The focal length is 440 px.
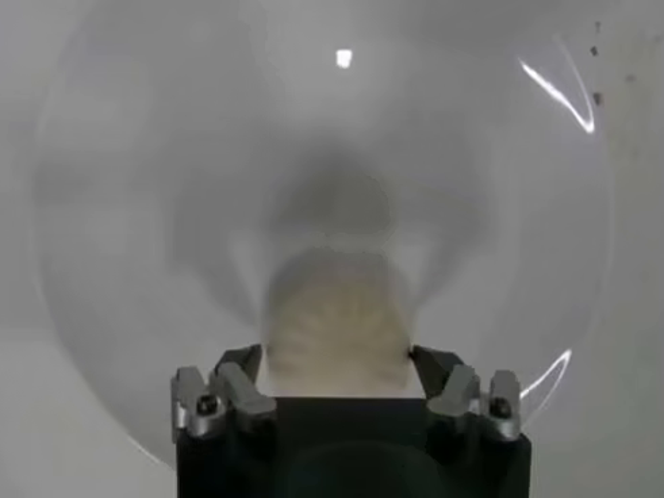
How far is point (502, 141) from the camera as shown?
0.892 ft

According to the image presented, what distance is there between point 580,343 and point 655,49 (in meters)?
0.20

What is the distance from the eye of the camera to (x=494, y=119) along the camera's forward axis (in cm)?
27.0

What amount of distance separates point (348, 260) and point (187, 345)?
0.335 ft

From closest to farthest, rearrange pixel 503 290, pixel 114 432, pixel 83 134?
pixel 83 134
pixel 114 432
pixel 503 290

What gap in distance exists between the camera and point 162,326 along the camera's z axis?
0.779 feet

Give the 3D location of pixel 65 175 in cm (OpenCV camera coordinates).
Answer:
(-13.3, -3.7, 21.5)

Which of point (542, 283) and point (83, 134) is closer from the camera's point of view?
point (83, 134)

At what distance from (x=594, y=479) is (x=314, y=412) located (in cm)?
24.7

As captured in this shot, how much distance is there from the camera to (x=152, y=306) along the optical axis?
0.773 ft

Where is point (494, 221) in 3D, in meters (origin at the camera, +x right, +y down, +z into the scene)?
(0.099, -0.017, 0.275)

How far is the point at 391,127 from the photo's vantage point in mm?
261

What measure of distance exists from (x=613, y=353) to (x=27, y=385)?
0.36 meters

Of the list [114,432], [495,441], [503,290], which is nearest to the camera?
[495,441]

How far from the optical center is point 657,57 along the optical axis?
0.977ft

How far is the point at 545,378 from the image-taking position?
28.4 centimetres

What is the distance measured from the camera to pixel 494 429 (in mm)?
148

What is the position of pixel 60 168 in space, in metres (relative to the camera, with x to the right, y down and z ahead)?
(-0.135, -0.040, 0.213)

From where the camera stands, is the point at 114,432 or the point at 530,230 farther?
the point at 530,230

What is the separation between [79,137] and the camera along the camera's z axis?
0.22 metres

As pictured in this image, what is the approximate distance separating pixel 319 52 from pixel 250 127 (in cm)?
5.8

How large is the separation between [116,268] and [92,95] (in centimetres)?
8.8
